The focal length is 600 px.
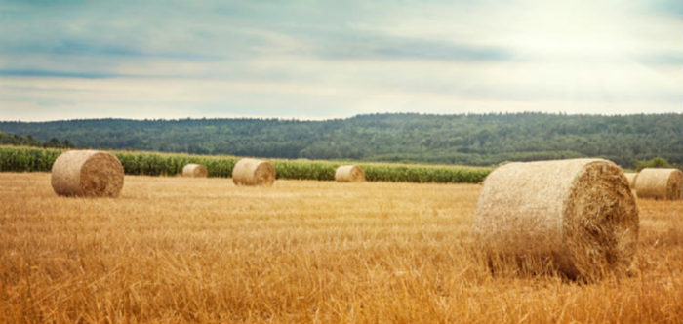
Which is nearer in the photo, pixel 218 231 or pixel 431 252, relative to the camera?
pixel 431 252

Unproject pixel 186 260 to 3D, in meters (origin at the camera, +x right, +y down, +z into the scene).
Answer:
(-1.93, 1.22, 7.48)

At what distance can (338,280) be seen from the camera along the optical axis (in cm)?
674

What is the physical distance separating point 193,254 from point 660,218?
13.0 m

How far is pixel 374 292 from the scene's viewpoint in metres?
5.55

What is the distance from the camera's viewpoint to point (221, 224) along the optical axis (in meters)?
11.6

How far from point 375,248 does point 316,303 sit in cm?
323

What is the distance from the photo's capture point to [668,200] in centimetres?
2264

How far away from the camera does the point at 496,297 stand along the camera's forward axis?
553cm

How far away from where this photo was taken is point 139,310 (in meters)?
5.65

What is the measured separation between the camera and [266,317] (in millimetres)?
5727

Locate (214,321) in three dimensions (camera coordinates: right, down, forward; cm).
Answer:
(-111, 139, 524)

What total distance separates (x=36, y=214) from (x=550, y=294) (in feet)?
33.2

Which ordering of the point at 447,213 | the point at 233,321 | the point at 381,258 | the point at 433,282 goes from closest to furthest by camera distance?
the point at 233,321
the point at 433,282
the point at 381,258
the point at 447,213

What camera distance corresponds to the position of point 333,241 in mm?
10094

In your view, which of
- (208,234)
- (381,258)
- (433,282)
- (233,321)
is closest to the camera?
(233,321)

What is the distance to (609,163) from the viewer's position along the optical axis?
8711 mm

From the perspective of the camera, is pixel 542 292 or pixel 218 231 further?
pixel 218 231

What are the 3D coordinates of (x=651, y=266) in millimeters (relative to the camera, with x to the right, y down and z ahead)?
(4341, 1470, 8414)

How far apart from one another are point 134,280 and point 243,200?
11114mm

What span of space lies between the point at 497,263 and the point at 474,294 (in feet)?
6.20

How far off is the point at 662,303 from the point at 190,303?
4.35 m

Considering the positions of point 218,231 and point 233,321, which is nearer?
point 233,321
